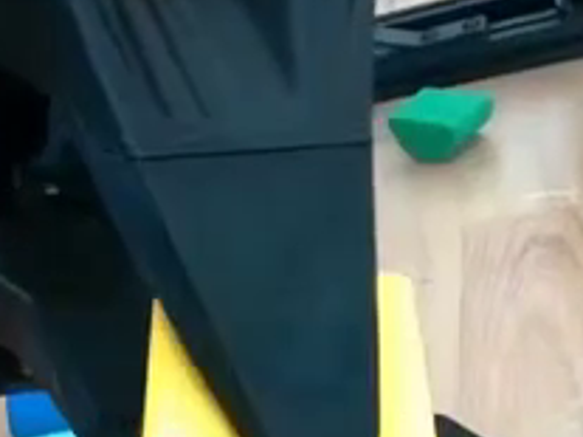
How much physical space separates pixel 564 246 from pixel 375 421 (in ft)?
0.901

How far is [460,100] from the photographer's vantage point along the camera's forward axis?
42.8 centimetres

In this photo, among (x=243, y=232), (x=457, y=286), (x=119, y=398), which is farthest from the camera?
(x=457, y=286)

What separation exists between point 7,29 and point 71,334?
0.045 metres

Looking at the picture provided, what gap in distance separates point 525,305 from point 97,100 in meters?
0.253

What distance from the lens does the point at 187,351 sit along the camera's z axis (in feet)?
0.305

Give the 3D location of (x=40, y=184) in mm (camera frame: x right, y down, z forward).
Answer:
(-43, -6, 153)

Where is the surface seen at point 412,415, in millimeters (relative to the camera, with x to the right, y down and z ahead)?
(12, 20, 93)

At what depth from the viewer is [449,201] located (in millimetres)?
396

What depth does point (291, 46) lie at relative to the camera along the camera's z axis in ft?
0.344

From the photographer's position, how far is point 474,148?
42.7cm

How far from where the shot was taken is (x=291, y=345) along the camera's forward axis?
0.291ft

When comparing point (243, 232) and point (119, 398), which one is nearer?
point (243, 232)

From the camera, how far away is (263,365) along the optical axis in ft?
0.285

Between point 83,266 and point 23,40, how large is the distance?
4.5 centimetres

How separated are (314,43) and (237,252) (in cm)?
2.8

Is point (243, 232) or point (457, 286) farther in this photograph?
point (457, 286)

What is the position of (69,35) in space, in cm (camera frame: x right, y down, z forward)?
(-2.4, -2.0, 9.9)

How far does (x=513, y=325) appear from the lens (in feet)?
1.043

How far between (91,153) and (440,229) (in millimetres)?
291

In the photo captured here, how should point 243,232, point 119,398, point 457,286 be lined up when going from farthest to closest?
point 457,286 > point 119,398 > point 243,232

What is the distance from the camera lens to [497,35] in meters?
0.478
